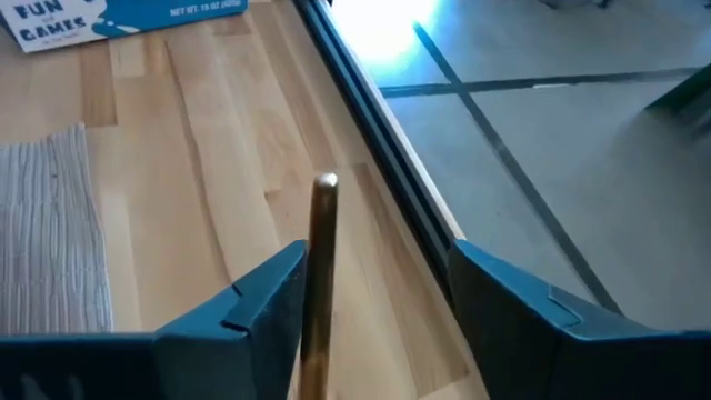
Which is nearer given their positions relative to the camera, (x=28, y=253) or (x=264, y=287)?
(x=264, y=287)

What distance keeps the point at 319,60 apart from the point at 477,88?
6.133 feet

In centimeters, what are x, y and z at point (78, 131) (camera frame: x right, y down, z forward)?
(-19.8, -5.0, 26.2)

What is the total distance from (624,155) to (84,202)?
2.44 meters

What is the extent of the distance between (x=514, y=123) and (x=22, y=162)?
6.658 feet

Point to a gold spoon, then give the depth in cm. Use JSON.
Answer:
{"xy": [322, 256], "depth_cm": 9.0}

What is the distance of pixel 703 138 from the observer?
2.24 meters

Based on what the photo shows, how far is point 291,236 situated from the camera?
258 mm

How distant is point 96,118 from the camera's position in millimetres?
274

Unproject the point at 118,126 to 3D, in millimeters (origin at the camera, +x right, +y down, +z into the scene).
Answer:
(-176, -57, 275)

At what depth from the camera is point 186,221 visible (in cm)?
24.6

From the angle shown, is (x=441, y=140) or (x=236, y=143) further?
(x=441, y=140)

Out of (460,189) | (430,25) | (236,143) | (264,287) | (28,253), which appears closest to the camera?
(264,287)

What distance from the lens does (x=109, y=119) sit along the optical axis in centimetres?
27.6

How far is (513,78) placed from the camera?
7.051 feet

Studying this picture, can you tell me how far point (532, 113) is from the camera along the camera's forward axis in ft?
6.52

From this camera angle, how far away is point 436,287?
10.33 inches

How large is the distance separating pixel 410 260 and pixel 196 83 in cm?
23.8
